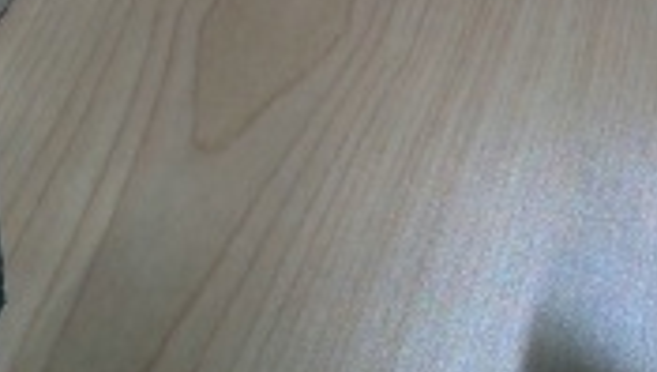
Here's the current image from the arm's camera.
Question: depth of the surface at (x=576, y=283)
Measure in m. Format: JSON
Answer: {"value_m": 0.120}

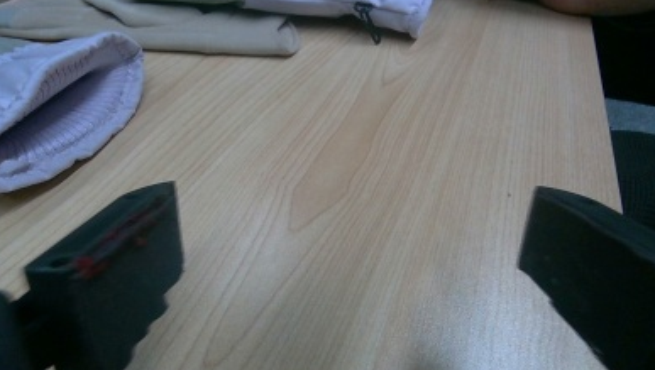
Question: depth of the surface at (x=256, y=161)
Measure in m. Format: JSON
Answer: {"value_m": 0.184}

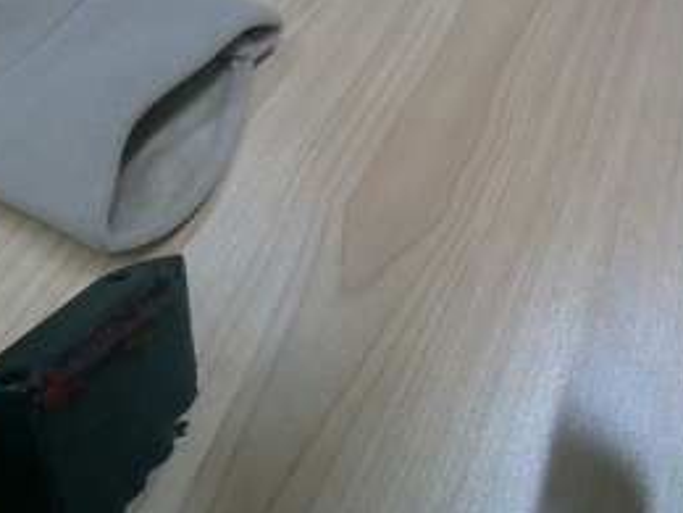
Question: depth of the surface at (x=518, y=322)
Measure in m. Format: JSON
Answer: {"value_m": 0.121}

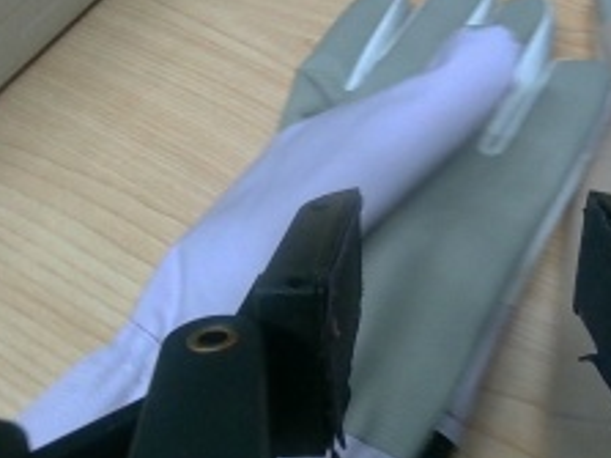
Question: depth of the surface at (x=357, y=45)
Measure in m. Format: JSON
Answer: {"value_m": 0.228}

